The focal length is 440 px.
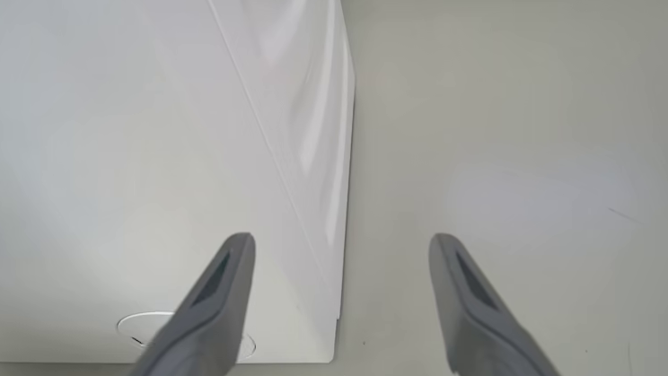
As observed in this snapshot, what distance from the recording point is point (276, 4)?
272 millimetres

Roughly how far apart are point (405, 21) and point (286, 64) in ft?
1.617

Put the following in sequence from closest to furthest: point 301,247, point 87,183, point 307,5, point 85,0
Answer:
1. point 85,0
2. point 87,183
3. point 301,247
4. point 307,5

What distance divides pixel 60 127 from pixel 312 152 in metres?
0.191

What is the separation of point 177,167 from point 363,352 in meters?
0.264

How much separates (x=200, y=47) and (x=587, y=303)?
362 mm

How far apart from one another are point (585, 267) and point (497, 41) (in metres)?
0.366

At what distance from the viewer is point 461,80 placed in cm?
58.8

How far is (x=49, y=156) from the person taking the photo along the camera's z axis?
18.4 centimetres

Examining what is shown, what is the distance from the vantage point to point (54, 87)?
0.155 m

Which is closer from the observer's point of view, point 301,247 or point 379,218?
point 301,247

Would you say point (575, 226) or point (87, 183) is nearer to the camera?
point (87, 183)

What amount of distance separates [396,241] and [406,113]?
0.646 ft

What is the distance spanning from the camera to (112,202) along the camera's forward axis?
0.676ft

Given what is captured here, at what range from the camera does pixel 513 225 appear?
43.2cm

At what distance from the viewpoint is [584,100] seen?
1.705ft

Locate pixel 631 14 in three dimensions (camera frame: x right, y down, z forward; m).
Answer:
(0.416, -0.242, 0.604)

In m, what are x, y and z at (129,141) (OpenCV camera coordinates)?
(-0.081, -0.019, 0.174)

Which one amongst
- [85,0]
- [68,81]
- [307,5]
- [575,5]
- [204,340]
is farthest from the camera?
[575,5]

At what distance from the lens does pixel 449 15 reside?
694 millimetres

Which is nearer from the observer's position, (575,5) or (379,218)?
(379,218)

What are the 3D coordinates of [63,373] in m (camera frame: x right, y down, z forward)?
(-0.259, 0.178, 0.417)

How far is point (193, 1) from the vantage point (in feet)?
0.541
